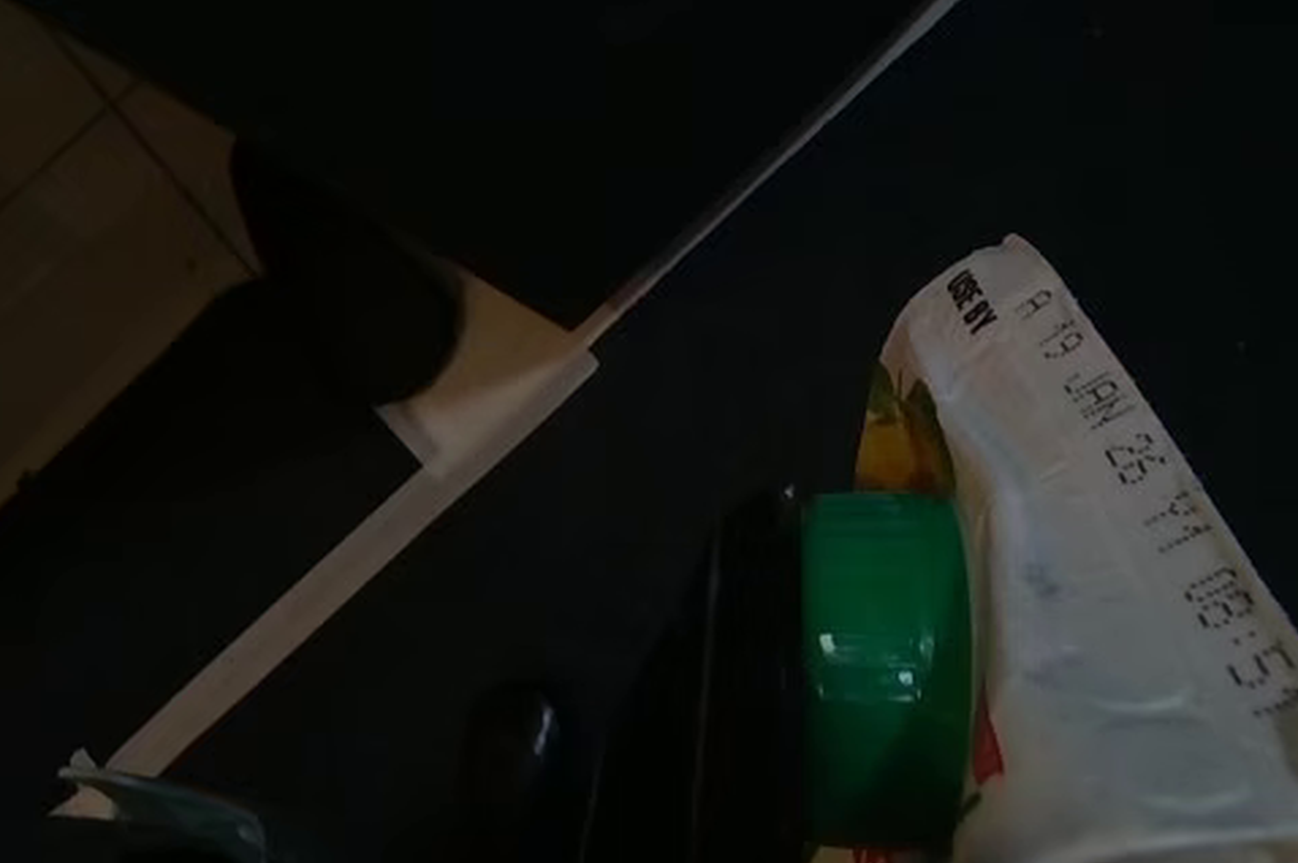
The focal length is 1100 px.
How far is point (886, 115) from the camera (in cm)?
69.9
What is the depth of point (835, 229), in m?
0.686
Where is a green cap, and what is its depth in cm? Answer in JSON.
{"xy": [883, 557], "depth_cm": 8.8}
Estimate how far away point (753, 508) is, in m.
0.097
